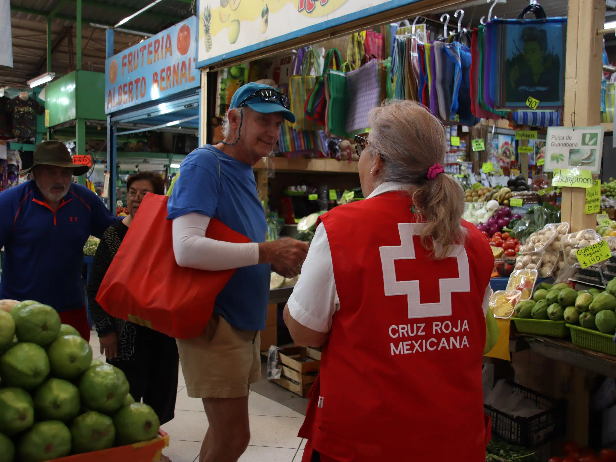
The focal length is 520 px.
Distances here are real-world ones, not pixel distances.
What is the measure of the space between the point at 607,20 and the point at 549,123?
14.5ft

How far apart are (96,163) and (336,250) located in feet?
35.3

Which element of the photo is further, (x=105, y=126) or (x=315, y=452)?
(x=105, y=126)

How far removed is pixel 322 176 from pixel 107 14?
24.2 ft

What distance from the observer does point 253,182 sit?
82.2 inches

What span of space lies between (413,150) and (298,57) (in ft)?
10.6

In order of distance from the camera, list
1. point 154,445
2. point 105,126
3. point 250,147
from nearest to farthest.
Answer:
1. point 154,445
2. point 250,147
3. point 105,126

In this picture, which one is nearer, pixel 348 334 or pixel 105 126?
pixel 348 334

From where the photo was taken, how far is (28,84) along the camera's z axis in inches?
342

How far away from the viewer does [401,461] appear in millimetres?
1197

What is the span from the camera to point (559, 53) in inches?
117

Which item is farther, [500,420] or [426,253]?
[500,420]

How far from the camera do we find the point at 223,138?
4276mm

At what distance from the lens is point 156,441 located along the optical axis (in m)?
1.13

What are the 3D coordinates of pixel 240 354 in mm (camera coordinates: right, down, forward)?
(-249, 458, 1916)

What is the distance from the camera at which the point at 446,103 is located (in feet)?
11.7

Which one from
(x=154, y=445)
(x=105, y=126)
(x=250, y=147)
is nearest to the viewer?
(x=154, y=445)

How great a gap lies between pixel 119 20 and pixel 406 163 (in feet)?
37.6

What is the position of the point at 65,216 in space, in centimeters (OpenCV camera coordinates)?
(-136, -8, 291)

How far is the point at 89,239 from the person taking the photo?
5.94 metres

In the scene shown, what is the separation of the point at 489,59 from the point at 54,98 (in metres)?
6.77

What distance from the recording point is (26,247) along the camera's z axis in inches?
111

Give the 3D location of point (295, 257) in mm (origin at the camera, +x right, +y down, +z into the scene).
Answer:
(-47, 95, 1873)
